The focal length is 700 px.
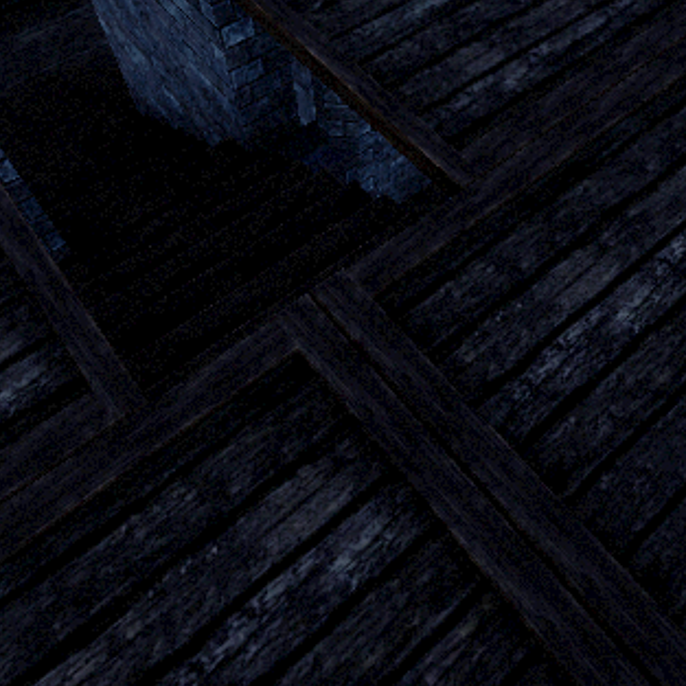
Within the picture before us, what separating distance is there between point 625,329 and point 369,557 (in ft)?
4.11

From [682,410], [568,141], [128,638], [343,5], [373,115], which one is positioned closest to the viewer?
[128,638]

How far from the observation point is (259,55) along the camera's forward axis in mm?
4879

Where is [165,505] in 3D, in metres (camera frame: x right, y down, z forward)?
(-0.56, 0.50, 2.47)

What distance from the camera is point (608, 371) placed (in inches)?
101

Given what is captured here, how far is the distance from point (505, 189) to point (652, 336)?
33.7 inches

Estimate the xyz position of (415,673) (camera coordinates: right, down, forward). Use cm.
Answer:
(23, 94, 220)

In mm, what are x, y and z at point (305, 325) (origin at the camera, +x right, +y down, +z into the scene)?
(-125, -84, 2682)

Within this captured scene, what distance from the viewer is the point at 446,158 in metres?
2.99

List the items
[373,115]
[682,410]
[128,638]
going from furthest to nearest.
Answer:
[373,115]
[682,410]
[128,638]

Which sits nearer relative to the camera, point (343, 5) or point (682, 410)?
point (682, 410)

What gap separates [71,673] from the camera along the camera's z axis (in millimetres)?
2283

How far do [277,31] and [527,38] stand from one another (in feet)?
4.29

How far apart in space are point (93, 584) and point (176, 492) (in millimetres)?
341

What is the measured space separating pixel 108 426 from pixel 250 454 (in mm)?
498

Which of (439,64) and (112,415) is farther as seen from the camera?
(439,64)

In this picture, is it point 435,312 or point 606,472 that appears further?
point 435,312

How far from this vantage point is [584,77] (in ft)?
10.4

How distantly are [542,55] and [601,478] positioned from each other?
212cm

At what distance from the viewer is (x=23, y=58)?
1361cm

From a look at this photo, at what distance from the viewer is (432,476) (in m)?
2.40

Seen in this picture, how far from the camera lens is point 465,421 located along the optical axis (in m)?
2.47

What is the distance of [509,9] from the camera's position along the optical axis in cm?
346
